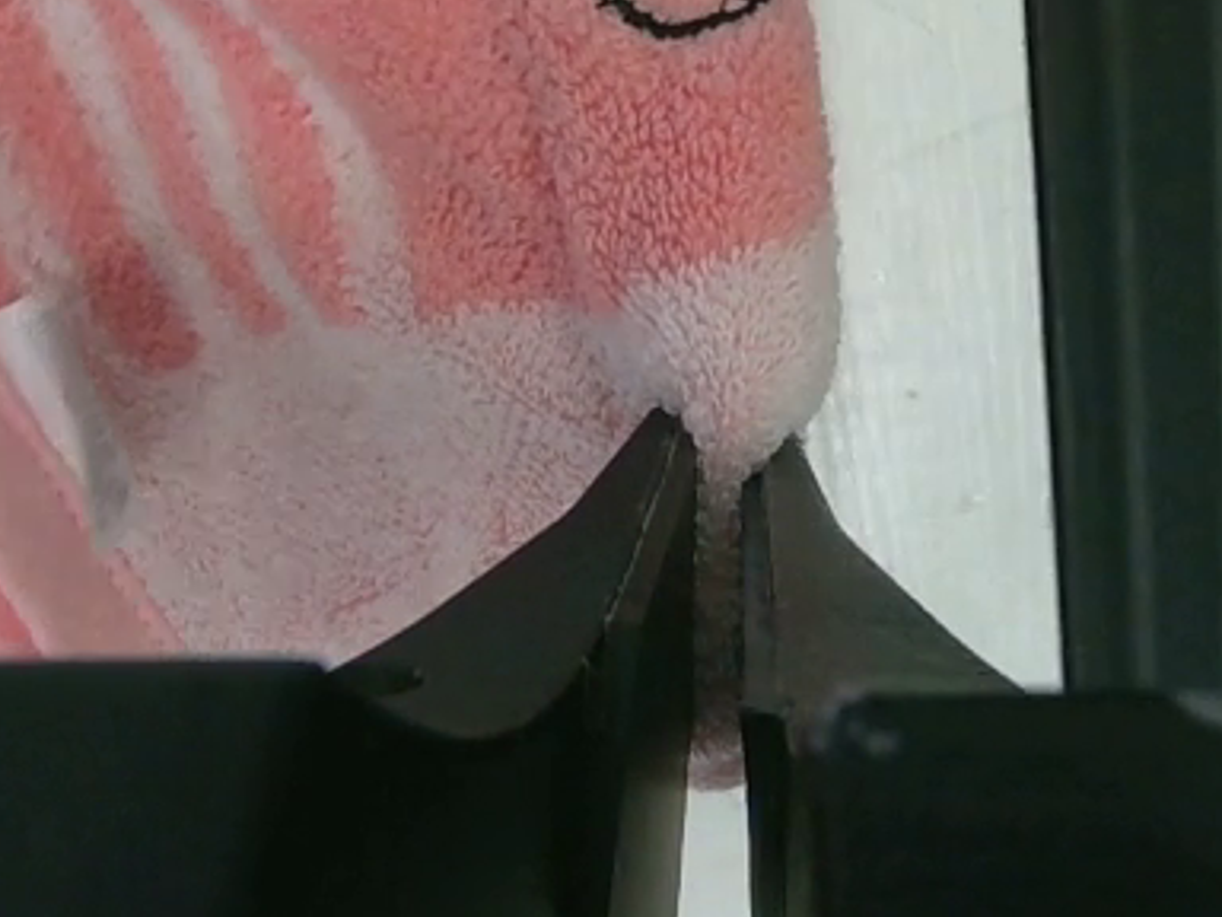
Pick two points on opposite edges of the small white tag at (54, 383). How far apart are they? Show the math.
Real size ≈ 3.3 cm
Edges: (12, 306), (123, 506)
Size in pixels = √((123 - 12)² + (506 - 306)²) = 229 px
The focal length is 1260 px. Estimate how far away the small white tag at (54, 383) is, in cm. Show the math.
Depth = focal length · real size / size in pixels = 1260 · 3.3 / 229 = 18.2 cm
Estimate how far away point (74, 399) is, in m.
0.18
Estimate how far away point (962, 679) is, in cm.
7.7
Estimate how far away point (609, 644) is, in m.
0.08
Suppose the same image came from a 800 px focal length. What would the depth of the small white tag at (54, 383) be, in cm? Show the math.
Depth = focal length · real size / size in pixels = 800 · 3.3 / 229 = 11.5 cm
